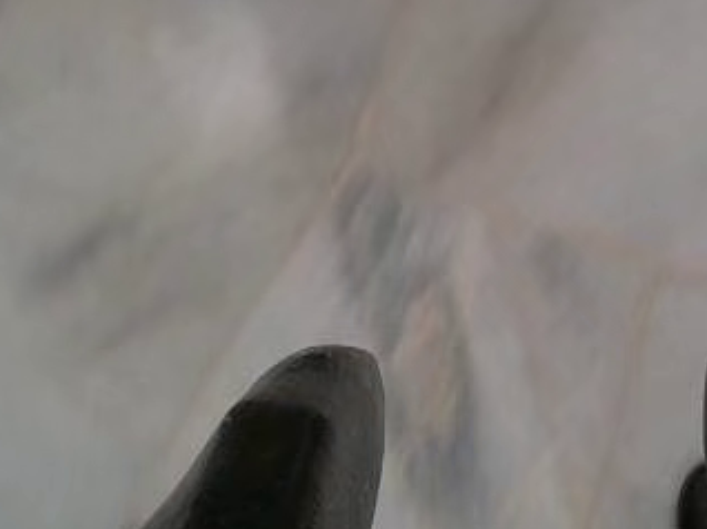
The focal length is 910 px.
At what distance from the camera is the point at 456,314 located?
679 millimetres

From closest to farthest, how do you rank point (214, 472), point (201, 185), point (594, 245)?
point (214, 472) → point (594, 245) → point (201, 185)

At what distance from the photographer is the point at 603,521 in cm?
60.8

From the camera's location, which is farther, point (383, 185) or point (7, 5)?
point (7, 5)

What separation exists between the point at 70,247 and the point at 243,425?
85.0 cm

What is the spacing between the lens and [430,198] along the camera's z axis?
711 millimetres

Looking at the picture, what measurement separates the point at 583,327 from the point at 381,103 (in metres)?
0.260

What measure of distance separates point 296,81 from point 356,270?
19.3 cm

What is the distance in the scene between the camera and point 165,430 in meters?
0.813

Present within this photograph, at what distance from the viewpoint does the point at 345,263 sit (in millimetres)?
736

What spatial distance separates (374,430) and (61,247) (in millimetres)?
844

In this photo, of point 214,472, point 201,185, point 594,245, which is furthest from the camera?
point 201,185

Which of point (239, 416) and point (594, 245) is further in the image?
point (594, 245)

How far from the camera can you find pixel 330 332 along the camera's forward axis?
72.9cm

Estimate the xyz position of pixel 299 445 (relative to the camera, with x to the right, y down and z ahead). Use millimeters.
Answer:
(-4, 14, 70)

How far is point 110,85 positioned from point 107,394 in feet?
0.947

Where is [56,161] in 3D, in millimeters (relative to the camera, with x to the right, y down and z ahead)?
(-277, -97, 904)

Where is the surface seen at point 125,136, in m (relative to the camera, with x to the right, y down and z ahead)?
(-0.208, -0.118, 0.880)

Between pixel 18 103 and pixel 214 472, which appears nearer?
pixel 214 472

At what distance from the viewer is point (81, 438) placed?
858mm

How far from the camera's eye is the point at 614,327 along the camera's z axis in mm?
627

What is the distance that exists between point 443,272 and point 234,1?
0.352m

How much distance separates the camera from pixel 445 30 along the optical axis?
751 mm
